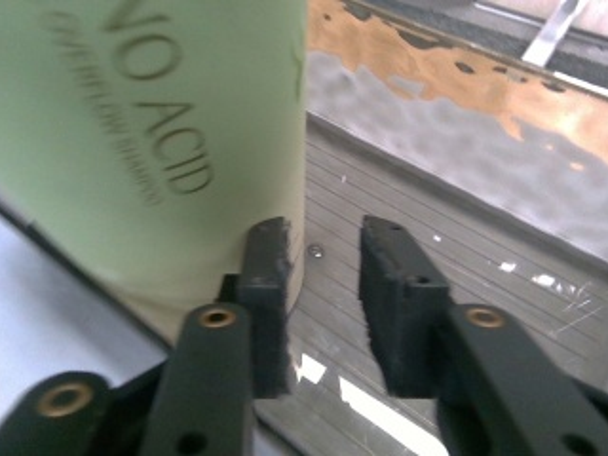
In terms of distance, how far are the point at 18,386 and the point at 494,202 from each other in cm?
23.2

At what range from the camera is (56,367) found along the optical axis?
0.554 ft

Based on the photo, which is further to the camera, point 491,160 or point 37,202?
point 491,160

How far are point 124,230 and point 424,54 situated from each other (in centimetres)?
14.3

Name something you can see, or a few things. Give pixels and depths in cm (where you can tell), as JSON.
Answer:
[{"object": "green bottle", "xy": [103, 143]}, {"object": "tray floor", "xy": [477, 236], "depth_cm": 20.2}]

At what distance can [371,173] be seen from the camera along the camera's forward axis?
221mm

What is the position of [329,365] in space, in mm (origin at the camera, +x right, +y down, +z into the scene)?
(10, 57, 172)

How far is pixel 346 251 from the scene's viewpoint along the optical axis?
19.9 cm

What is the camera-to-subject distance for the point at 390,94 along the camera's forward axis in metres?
0.20

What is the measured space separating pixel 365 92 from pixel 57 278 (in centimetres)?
17.4

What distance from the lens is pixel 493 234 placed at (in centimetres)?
20.3

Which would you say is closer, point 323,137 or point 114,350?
point 114,350

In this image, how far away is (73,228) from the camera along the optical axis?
0.08m

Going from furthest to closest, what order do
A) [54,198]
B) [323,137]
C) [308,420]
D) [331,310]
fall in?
[323,137]
[331,310]
[308,420]
[54,198]

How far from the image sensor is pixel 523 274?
0.631 feet

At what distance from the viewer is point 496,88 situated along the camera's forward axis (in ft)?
0.54

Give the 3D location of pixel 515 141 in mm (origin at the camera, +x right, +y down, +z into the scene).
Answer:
(90, -37, 178)
